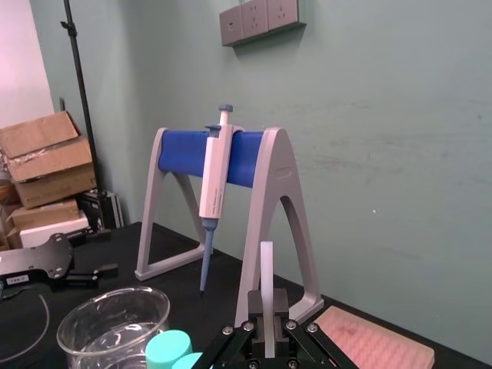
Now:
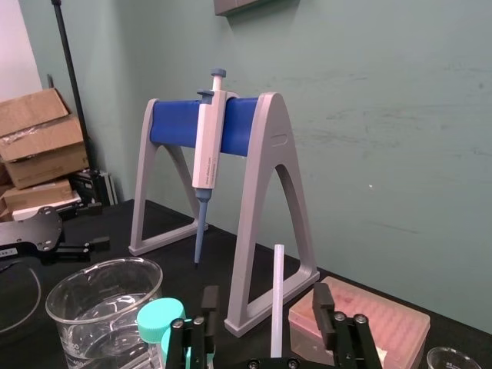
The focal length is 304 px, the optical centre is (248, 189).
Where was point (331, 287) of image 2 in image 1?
[335, 319]
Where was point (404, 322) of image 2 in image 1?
[408, 355]
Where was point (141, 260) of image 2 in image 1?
[150, 289]
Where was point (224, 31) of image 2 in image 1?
[231, 61]
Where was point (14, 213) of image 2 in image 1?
[21, 232]
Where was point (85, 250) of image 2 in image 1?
[94, 277]
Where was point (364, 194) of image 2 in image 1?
[367, 219]
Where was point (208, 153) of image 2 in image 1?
[215, 184]
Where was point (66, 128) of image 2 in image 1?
[76, 150]
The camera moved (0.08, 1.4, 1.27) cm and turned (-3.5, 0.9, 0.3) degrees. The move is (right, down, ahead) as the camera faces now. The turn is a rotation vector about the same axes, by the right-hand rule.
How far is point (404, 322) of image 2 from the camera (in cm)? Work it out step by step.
In image 1: (408, 355)
Lens distortion: small
Corrected for the turn = (408, 355) rotated by (3.5, -0.9, -0.3) degrees = (398, 330)
Shift in y = 330 - 322 = 8 px, too small to triangulate
Depth by eye ≈ 29.5 cm
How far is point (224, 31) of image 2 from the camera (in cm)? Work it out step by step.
In image 1: (231, 61)
Lens distortion: small
Corrected for the turn = (231, 61) rotated by (3.5, -0.9, -0.3) degrees = (225, 38)
Shift in y = 38 - 31 = 7 px, too small to triangulate
Depth by eye ≈ 85.5 cm
